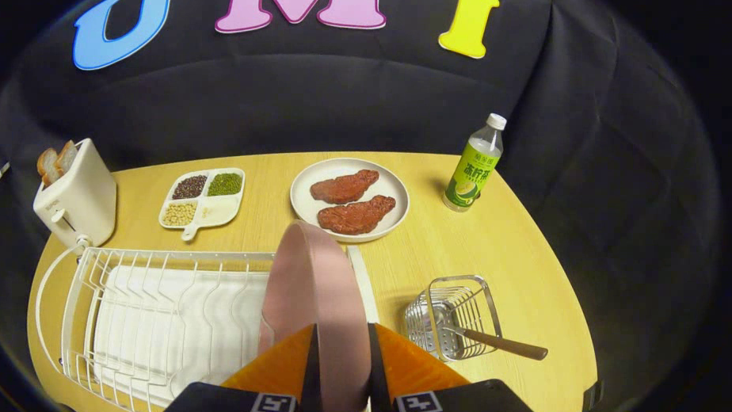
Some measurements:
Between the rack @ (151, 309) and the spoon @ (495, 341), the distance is 16.1 inches.
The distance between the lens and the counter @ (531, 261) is 15.6 inches.
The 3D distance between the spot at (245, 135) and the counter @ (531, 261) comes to 25.9 inches.
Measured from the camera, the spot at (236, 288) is 11.1 inches away.
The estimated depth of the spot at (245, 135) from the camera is 20.4 inches.
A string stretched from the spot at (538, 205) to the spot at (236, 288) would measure 36.4 inches.
